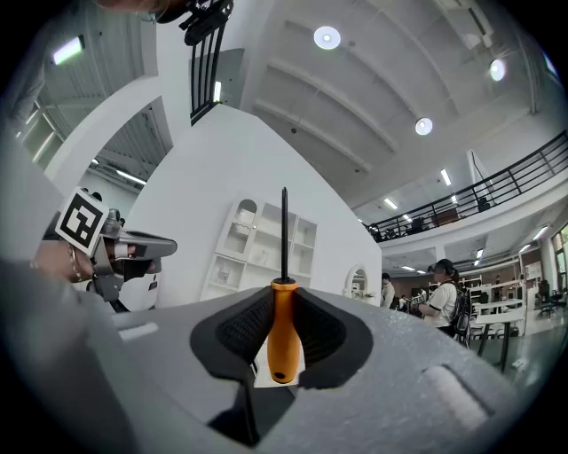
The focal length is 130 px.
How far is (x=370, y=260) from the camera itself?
213.3 centimetres

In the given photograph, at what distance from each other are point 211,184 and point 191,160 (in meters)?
0.436

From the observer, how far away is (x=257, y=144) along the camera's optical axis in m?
1.790

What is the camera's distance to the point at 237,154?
5.186 feet

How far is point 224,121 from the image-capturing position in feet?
5.485

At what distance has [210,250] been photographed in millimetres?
1107

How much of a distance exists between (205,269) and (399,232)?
5.147 metres

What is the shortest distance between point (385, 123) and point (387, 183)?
2.179m

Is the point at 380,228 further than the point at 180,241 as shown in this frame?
Yes

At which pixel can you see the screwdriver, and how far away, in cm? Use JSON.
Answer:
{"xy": [284, 332], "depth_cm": 9.8}

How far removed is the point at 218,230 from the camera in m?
1.199

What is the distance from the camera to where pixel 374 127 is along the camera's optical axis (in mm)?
3376

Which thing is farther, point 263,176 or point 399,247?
point 399,247

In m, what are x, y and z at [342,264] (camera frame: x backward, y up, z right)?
(-1.813, -0.606, 0.856)

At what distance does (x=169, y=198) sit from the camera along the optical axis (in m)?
1.070

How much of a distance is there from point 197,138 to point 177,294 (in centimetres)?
180.5

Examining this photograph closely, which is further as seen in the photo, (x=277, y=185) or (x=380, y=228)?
(x=380, y=228)

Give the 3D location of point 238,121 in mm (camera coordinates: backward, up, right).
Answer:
(-1792, 1647, -724)
